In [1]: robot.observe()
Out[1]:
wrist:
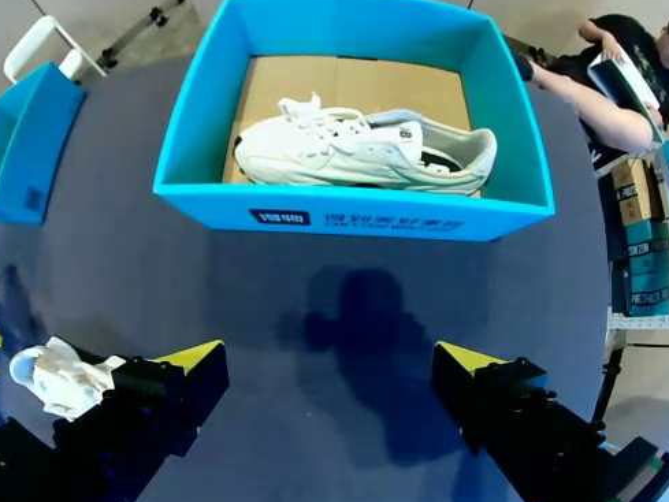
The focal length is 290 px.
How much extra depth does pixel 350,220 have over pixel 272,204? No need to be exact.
43 millimeters
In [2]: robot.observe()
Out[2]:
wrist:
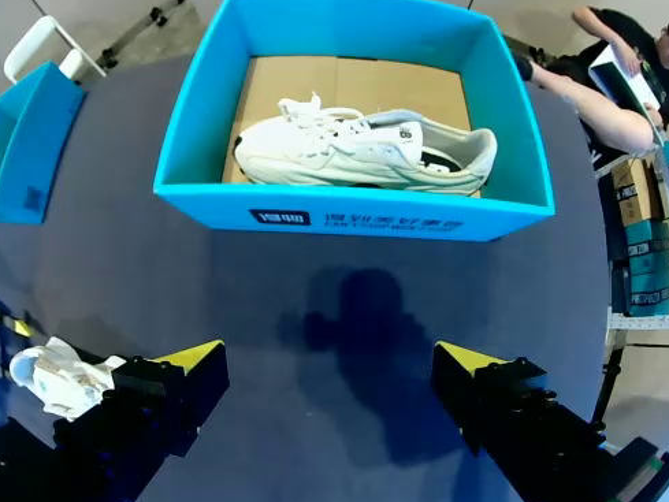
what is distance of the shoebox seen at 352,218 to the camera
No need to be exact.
271 millimeters
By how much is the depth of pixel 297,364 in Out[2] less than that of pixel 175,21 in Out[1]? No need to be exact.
1029 millimeters
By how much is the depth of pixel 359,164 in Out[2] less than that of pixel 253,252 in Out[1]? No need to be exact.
79 millimeters
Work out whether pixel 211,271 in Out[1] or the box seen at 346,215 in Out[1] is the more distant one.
pixel 211,271 in Out[1]
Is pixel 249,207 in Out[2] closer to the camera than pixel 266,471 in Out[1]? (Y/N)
Y
